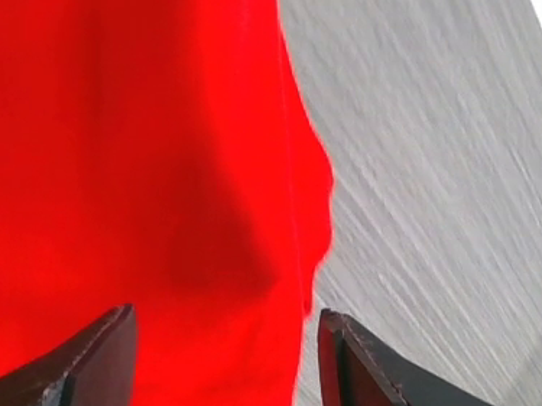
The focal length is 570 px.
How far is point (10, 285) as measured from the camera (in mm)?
172

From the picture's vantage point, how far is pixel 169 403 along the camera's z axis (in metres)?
0.206

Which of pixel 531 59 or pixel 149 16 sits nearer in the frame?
pixel 149 16

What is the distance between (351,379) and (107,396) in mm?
50

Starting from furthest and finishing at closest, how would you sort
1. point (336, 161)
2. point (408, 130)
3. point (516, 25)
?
point (516, 25), point (408, 130), point (336, 161)

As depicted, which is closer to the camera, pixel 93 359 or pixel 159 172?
pixel 93 359

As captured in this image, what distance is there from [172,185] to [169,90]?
0.104 feet

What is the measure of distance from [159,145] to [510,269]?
0.751 ft

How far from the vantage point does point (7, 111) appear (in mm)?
169

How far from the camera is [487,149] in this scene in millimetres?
303

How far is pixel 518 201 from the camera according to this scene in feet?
1.058

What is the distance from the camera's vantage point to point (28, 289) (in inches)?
6.91

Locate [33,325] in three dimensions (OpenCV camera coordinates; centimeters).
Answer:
(-7.7, 4.0, 17.7)

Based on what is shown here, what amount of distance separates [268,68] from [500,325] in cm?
21.6

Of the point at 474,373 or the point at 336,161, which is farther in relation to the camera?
the point at 474,373

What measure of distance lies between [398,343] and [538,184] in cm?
13.0

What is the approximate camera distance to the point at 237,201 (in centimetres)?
20.1

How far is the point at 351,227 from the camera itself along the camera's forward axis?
0.257m

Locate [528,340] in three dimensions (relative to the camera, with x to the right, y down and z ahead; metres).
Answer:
(0.156, 0.084, 0.344)

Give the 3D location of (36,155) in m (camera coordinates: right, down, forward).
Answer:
(-0.073, -0.015, 0.174)

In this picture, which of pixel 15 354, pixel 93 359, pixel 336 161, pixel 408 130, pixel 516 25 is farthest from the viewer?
pixel 516 25

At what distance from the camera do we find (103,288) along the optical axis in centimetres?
18.9

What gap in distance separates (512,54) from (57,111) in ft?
0.774
